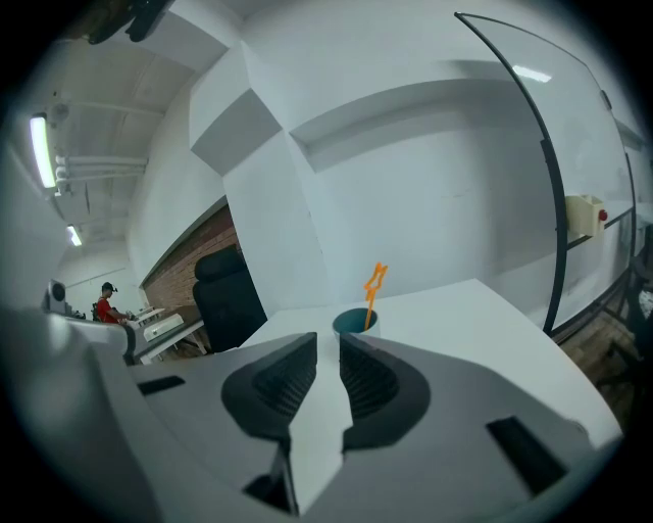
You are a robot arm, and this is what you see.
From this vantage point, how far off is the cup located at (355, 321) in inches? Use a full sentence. The range from the camera to the cup located at (355, 321) is 10.8 in.
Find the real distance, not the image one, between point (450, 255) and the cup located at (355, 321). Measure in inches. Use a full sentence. The segment joining point (450, 255) and the cup located at (355, 321) has a length of 22.8 in.
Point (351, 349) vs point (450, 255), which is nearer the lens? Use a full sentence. Of point (351, 349) and point (450, 255), the camera is closer to point (351, 349).
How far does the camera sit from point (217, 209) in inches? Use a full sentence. The distance between the camera and point (217, 209) comes out to 33.8 in.
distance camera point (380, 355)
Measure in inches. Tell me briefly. Point (380, 355) sits 2.7 in from the camera.
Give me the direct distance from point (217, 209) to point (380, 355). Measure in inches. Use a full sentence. In the real scene, point (217, 209) and point (380, 355) are separated by 44.9 in, point to point.
